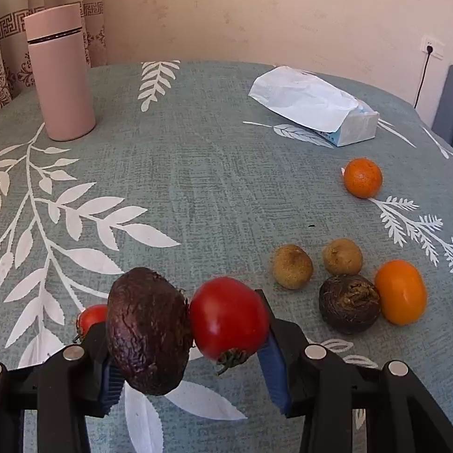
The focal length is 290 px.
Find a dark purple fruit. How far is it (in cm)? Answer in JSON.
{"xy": [149, 334], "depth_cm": 7.5}
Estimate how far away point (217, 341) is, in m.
0.08
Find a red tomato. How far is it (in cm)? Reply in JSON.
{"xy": [229, 319], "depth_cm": 8.3}
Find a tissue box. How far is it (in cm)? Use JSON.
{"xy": [359, 125], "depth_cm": 29.8}
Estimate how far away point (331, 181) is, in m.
0.26
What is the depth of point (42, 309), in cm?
15.9
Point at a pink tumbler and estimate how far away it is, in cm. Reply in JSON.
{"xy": [53, 30], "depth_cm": 22.0}
